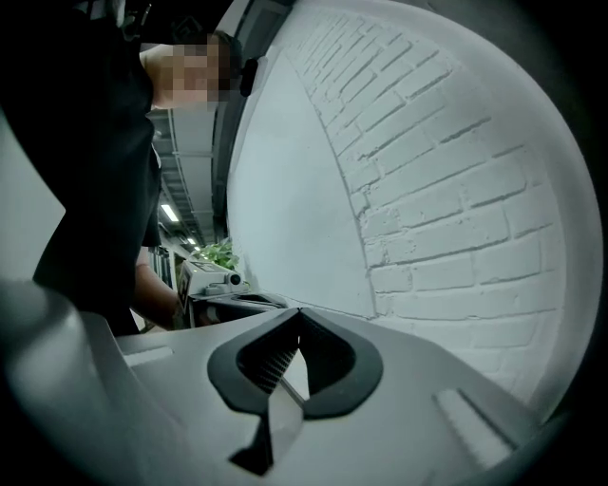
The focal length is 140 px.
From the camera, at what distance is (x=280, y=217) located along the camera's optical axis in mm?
699

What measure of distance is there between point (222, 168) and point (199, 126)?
78.9 cm

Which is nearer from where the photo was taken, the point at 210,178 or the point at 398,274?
the point at 398,274

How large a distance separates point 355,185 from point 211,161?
2472mm

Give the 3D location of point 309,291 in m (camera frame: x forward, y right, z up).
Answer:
(0.546, 0.017, -0.204)

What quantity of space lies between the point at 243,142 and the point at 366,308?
181.5 cm

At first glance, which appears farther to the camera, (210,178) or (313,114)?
(210,178)

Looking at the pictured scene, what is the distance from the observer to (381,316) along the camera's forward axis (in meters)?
0.304

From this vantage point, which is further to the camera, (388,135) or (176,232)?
(176,232)

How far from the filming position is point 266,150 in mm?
806

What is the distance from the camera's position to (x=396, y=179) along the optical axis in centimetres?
25.9

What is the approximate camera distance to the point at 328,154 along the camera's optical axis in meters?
0.406

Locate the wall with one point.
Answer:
(446, 191)

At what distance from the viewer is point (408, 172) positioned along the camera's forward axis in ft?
0.770

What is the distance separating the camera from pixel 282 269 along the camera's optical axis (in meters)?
0.729

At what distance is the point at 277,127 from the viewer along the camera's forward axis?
2.192 feet

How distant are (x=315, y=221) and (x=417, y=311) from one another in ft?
1.248

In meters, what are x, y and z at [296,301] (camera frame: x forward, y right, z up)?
(0.634, -0.037, -0.284)
